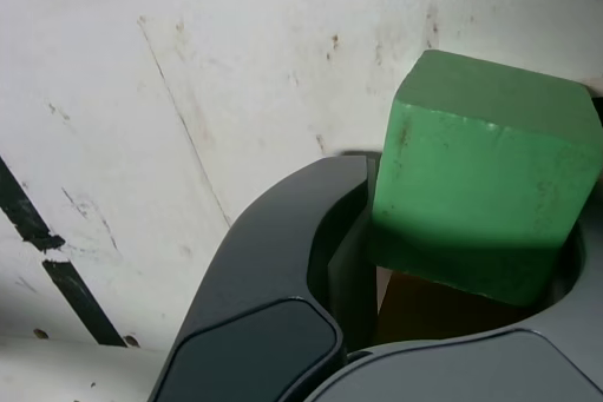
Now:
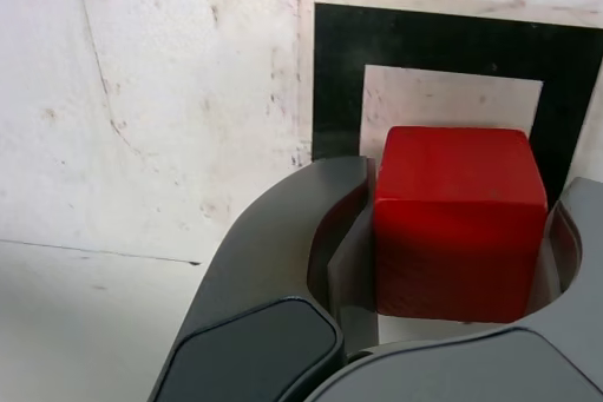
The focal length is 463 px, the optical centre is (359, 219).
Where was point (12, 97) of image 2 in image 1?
[154, 239]
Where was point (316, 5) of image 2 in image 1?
hidden
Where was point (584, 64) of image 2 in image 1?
out of view
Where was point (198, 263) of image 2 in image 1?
hidden
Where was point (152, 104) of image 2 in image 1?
hidden
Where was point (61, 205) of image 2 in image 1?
hidden
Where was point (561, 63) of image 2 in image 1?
out of view
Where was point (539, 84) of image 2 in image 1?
out of view
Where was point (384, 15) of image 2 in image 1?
hidden
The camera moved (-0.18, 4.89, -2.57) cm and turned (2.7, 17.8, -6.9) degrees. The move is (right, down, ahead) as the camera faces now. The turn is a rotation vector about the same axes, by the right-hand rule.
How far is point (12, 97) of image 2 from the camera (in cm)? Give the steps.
Same point in image 1: (154, 239)
Lens distortion: small
Without the rotation = (154, 239) rotated by (-2.7, -17.8, 6.9) degrees = (-56, 228)
Parallax in y = 228 - 97 = 131 px
Pixels from centre = 228 - 219 = 9 px
Depth = (focal length * move down - pixels from centre * move ahead) / parallax = (463 * 4.89 - 9 * (-2.57)) / 131 = (2264.07 - (-23.13)) / 131 = 2287.2 / 131 = 17.5 cm
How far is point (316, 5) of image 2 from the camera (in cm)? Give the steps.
Same point in image 1: hidden, so can't triangulate
Depth by eye: about 15.0 cm
